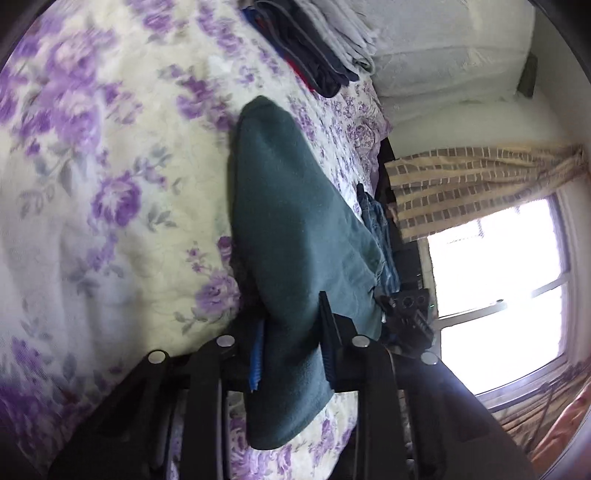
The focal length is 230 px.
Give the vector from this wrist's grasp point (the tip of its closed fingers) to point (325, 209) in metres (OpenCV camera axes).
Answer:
(0.021, -0.056, 0.009)

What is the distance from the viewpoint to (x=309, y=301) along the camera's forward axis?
9.8cm

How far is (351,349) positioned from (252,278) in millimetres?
57

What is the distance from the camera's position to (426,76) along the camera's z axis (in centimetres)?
61.6

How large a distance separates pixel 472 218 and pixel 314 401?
1069 mm

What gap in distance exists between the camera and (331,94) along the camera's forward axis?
34.5cm

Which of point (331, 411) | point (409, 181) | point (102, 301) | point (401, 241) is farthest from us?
point (401, 241)

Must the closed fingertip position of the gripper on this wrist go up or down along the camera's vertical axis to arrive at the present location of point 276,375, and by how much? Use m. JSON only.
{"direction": "down", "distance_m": 0.020}

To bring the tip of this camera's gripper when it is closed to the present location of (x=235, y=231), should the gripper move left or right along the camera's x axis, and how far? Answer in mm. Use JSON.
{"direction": "left", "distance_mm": 25}

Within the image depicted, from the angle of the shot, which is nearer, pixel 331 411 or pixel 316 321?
pixel 316 321

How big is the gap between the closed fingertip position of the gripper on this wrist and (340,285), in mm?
54

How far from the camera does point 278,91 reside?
0.198 meters

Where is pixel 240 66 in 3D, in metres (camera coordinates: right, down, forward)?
(-0.040, -0.138, 0.134)

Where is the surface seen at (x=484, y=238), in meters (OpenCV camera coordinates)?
(1.084, -0.023, 0.936)

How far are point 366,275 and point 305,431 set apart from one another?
0.165 meters

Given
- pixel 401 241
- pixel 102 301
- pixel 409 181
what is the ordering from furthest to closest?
pixel 401 241 → pixel 409 181 → pixel 102 301

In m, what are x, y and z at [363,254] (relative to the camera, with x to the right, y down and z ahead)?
(0.076, 0.013, 0.232)

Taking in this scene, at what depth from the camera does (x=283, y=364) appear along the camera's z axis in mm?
85

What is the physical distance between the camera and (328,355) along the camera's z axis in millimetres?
72

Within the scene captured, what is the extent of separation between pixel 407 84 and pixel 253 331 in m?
1.048

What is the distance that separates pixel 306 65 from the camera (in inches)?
10.76

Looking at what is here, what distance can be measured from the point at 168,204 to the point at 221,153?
0.147 ft

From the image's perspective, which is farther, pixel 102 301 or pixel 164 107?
pixel 164 107

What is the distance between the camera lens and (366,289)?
9.10 inches

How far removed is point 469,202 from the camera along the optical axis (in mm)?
787

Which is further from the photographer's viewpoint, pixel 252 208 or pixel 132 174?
pixel 252 208

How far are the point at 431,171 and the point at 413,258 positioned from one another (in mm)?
406
